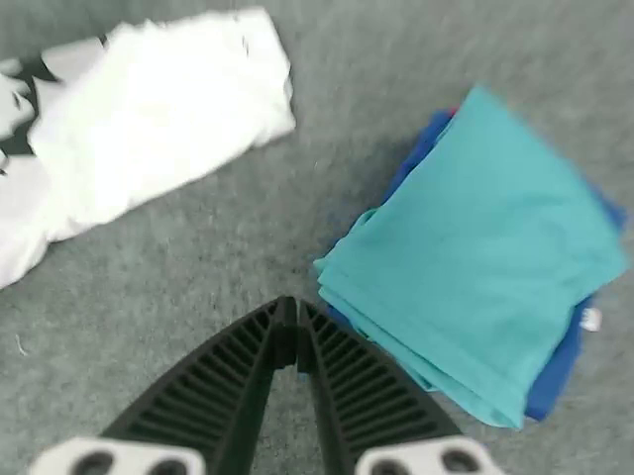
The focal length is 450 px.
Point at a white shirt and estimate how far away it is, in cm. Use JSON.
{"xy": [150, 130], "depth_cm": 29.9}
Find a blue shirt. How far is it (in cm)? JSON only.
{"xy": [553, 378], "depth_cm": 24.4}
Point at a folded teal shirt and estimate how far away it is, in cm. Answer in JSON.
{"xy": [485, 248], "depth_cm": 25.2}
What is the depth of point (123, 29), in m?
0.31
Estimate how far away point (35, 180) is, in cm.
28.1
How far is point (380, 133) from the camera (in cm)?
32.4
